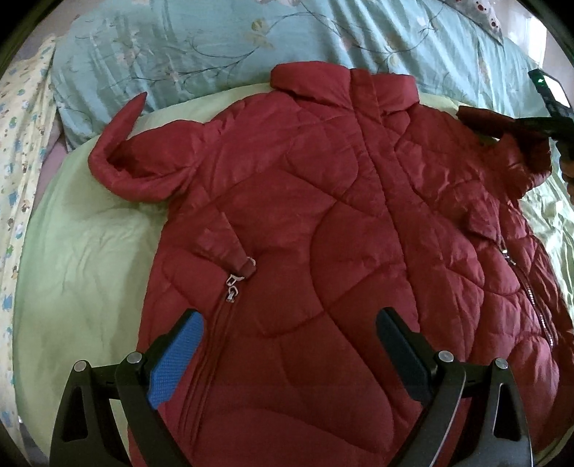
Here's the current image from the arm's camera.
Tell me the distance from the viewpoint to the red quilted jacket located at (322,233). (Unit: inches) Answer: Around 8 in.
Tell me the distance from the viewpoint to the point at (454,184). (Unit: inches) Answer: Around 9 in.
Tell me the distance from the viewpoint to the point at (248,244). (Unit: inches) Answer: Around 9 in.
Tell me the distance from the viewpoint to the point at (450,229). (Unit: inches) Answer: Around 8 in.
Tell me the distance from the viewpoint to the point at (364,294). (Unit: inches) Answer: Around 7 in.
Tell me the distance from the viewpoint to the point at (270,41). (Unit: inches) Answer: Around 12 in.
